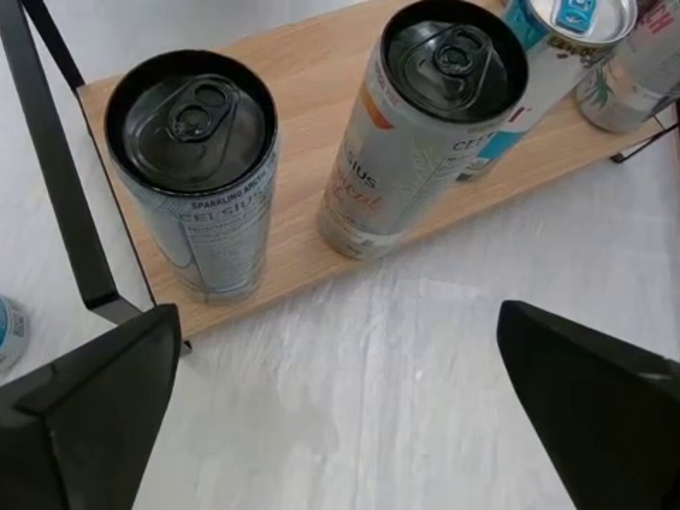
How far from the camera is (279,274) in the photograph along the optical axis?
0.944 ft

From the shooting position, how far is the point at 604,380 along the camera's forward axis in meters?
0.08

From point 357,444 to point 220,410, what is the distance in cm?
9.5

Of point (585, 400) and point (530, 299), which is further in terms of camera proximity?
point (530, 299)

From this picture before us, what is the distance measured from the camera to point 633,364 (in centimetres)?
8.2

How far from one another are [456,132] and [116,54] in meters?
0.34

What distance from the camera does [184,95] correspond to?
0.14 m

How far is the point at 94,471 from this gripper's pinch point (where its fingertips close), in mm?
59

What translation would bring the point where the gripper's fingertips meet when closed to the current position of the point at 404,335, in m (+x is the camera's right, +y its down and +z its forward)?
(0.046, 0.039, 0.230)

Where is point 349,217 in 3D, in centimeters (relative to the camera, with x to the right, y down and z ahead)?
(0.4, -2.1, 25.9)

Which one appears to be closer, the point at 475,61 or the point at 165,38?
the point at 475,61

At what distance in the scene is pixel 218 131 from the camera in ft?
0.47

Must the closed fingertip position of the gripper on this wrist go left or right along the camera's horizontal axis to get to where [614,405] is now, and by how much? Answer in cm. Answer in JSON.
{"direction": "right", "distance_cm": 4.5}

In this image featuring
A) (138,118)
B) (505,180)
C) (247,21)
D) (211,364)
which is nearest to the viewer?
(138,118)

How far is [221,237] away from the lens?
16.8 centimetres

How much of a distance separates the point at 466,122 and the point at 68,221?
0.14 meters

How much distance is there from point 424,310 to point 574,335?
0.26 m

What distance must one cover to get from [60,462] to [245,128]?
112 millimetres

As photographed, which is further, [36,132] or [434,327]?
[434,327]

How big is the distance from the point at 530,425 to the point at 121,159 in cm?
32.0

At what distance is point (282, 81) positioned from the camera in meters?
0.33

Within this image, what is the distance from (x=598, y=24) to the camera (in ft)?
0.71

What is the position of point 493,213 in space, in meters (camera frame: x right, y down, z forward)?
(0.124, -0.034, 0.386)

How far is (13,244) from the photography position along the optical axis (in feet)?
1.01

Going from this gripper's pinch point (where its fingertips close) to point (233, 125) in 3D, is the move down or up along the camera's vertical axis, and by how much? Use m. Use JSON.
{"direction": "up", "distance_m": 0.060}

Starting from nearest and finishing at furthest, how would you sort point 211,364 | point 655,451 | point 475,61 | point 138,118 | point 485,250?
point 655,451
point 138,118
point 475,61
point 211,364
point 485,250

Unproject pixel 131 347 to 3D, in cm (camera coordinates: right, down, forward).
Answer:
(-3.6, 1.6, 7.7)
